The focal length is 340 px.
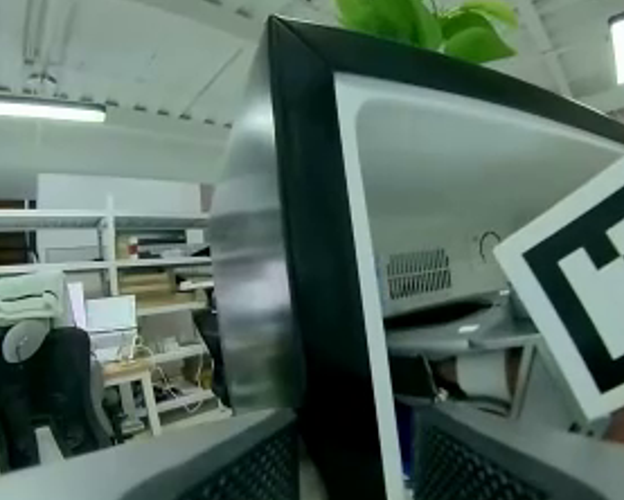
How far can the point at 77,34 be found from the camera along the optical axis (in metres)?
1.938

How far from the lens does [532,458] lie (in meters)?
0.057

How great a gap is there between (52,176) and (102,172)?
558mm

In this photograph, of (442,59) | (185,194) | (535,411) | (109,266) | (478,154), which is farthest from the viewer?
(185,194)

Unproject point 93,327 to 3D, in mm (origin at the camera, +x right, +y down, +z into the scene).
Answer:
(-1514, 539, 2162)

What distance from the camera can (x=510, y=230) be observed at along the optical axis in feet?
1.378

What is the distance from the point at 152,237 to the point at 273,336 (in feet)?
11.389

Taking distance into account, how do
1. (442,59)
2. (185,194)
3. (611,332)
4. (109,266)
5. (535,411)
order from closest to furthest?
(611,332) < (535,411) < (442,59) < (109,266) < (185,194)

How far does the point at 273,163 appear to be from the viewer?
0.102m

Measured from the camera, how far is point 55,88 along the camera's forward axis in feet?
8.133

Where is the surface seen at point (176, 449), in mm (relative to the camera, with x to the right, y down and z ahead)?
(-32, 46, 72)

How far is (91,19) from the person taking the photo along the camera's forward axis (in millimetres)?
1829

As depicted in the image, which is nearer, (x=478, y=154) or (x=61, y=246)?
(x=478, y=154)

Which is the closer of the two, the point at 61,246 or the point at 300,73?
the point at 300,73

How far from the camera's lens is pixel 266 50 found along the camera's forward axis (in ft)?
0.345

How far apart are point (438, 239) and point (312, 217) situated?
315mm

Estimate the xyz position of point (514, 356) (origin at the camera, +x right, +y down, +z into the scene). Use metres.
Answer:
(0.075, 0.041, 0.112)

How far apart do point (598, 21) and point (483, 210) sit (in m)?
3.133

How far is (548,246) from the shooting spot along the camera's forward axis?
0.291 ft

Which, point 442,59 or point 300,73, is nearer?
point 300,73

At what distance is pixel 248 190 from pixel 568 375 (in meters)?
0.128

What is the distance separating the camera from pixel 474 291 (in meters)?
0.389

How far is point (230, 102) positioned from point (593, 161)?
3.472 metres
